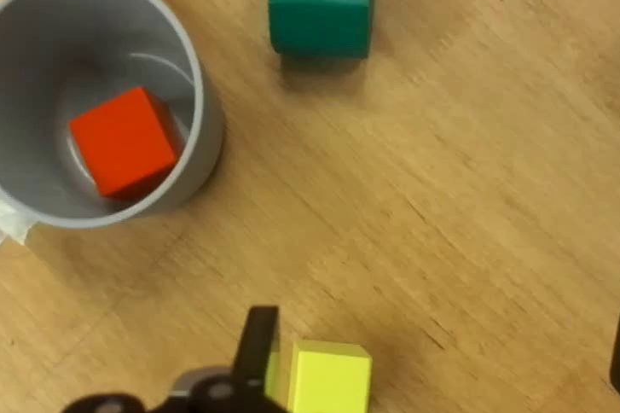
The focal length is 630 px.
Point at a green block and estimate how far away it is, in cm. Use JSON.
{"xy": [321, 5], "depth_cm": 22.5}
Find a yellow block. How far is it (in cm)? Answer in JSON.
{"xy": [331, 385], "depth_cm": 23.4}
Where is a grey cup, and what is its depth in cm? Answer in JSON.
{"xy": [23, 51], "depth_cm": 23.2}
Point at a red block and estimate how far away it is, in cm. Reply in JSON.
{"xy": [123, 142], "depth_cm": 23.6}
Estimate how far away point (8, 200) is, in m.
0.213
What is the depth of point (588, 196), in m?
0.257
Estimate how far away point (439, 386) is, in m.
0.264
